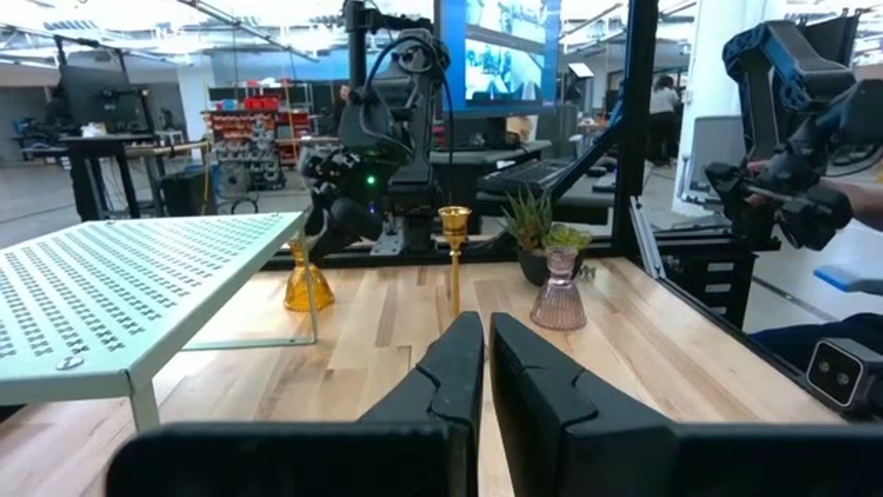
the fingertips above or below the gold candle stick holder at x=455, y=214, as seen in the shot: Below.
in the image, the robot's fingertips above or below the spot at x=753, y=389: Above.
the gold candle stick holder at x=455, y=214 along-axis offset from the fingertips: 29.6 centimeters.
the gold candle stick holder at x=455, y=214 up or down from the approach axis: Down.
